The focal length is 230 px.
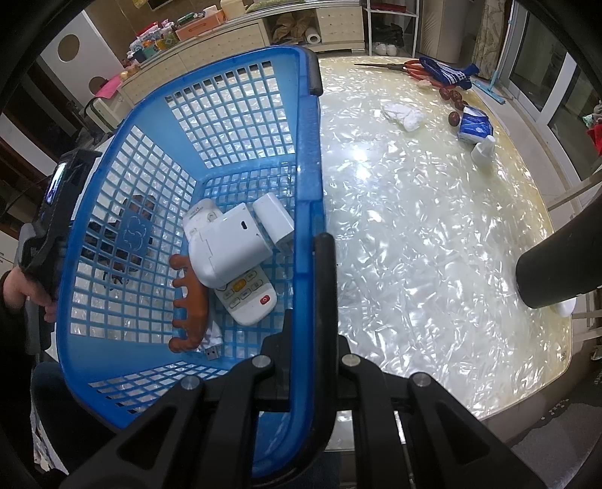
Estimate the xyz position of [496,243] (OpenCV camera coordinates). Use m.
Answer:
(0.207, -0.013, 0.182)

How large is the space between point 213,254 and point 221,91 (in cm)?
15.5

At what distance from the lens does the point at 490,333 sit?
0.16 metres

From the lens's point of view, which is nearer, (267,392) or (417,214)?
(267,392)

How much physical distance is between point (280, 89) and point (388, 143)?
14.3cm

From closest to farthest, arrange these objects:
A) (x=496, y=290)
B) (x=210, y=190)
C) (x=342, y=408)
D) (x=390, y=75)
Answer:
(x=342, y=408), (x=496, y=290), (x=210, y=190), (x=390, y=75)

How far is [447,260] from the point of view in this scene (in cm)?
18.8

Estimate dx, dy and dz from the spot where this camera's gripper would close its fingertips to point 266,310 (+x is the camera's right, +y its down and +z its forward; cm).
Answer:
(-2.9, 0.6, 4.7)

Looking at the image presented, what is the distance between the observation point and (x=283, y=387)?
0.224 feet

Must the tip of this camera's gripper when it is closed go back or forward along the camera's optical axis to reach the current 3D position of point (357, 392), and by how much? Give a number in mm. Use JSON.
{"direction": "back", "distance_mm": 64}

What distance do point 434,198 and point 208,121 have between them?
24.9 cm

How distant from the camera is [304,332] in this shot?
68mm

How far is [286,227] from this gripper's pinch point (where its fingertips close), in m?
0.07

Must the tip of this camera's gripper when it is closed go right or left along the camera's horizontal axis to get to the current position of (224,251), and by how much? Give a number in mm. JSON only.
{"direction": "left", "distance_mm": 56}

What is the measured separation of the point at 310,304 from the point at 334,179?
0.19 metres

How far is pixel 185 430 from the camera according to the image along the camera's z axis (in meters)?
0.04

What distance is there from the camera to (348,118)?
10.25 inches

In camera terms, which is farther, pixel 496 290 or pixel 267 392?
pixel 496 290

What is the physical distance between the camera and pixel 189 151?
214 millimetres

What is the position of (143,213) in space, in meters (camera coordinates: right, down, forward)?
(-0.151, -0.041, 0.179)

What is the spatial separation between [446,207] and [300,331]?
0.706 feet

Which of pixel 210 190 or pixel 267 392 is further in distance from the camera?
pixel 210 190

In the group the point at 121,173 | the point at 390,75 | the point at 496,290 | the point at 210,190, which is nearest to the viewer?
the point at 121,173

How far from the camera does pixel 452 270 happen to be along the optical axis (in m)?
0.18

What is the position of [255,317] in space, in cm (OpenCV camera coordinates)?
(-3.7, 4.8, 17.5)

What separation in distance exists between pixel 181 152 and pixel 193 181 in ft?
0.14

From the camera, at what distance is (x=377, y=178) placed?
22.5 centimetres
